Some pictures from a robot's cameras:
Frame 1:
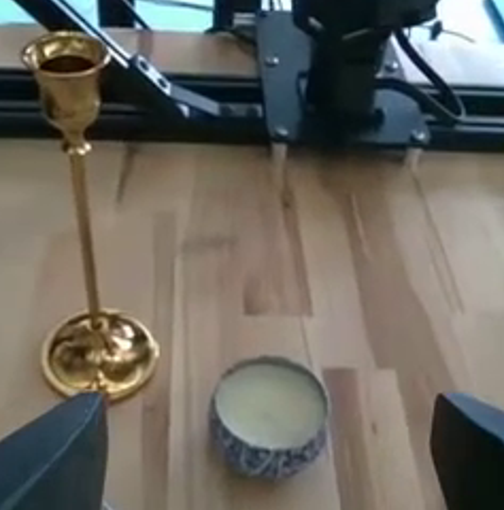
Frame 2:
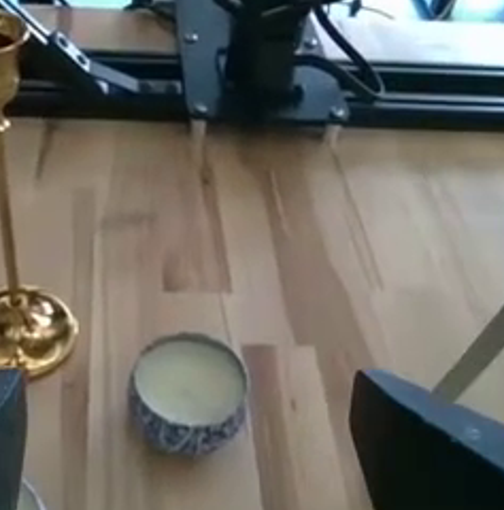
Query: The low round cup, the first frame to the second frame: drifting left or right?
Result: left
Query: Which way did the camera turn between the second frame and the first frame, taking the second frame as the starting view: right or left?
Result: left
